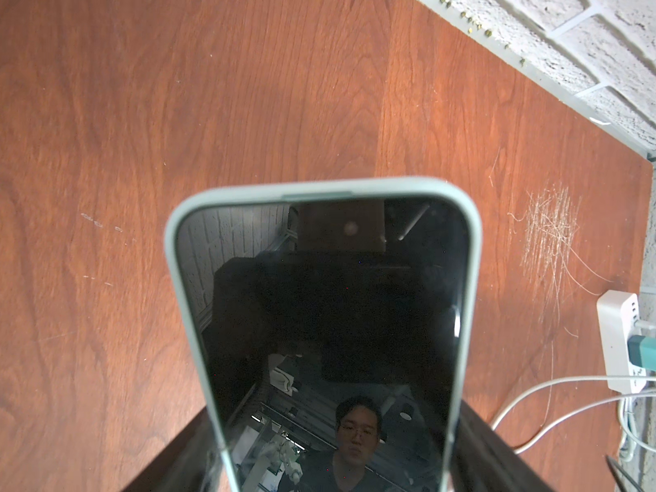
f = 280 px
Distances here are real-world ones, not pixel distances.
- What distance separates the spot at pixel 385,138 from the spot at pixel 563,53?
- About 294 mm
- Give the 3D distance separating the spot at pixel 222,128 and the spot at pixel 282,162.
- About 50 mm
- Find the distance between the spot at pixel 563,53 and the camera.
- About 350 mm
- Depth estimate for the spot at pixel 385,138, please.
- About 271 mm
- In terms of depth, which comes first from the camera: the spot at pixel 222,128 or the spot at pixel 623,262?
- The spot at pixel 222,128
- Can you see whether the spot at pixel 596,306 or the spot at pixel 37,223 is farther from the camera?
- The spot at pixel 596,306
